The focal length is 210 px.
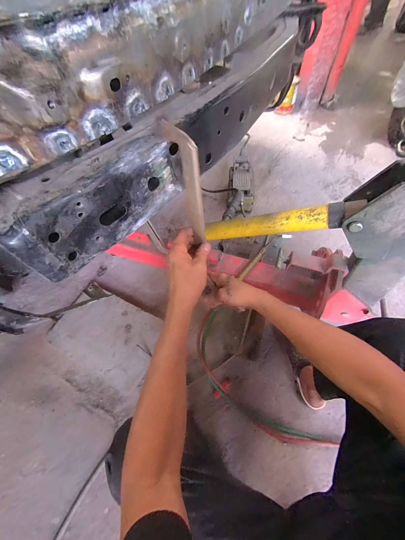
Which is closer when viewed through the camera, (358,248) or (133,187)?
(133,187)

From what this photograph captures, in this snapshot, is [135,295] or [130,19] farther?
[135,295]

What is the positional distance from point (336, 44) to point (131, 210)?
2074 millimetres

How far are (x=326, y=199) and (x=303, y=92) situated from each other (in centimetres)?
103.9

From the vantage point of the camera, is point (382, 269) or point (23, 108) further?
point (382, 269)

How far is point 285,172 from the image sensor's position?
1322mm

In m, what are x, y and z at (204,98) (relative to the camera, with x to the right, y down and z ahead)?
(0.004, -0.279, 0.345)

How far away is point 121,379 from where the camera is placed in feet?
2.500

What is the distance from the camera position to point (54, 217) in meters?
0.257

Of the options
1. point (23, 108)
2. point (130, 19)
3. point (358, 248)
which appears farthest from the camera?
point (358, 248)

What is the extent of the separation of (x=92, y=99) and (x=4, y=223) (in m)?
0.169

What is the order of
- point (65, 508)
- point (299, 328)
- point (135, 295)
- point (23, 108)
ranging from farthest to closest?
1. point (135, 295)
2. point (65, 508)
3. point (299, 328)
4. point (23, 108)

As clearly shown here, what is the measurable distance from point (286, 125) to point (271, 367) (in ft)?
5.548

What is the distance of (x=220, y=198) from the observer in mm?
1218

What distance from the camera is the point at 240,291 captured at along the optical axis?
43.0cm

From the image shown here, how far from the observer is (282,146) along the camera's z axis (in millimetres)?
1476

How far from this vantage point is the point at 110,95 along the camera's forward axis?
0.799ft

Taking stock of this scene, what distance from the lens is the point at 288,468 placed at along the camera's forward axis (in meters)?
0.643

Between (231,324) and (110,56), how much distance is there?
820 mm

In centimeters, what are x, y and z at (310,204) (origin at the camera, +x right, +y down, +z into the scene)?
(60.6, -36.5, 118.5)

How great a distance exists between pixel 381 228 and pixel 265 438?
2.291 feet

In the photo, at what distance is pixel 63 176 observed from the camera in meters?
0.272

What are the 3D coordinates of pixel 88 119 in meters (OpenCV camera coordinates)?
(-0.131, -0.174, 0.244)
